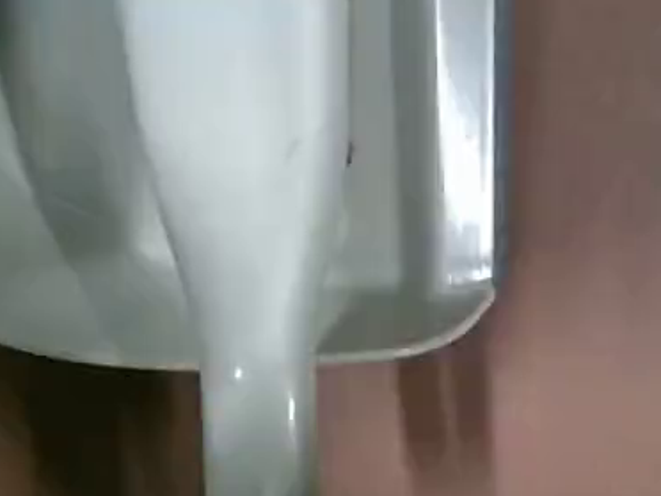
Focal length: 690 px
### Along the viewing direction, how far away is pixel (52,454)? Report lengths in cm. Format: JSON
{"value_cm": 23.4}

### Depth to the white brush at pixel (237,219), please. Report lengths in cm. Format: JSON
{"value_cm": 11.2}

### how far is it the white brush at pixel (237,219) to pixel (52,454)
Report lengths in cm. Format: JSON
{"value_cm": 16.6}

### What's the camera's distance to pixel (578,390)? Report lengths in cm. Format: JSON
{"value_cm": 21.1}

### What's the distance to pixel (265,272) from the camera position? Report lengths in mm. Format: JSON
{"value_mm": 114}

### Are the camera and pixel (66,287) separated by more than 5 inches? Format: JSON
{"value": true}

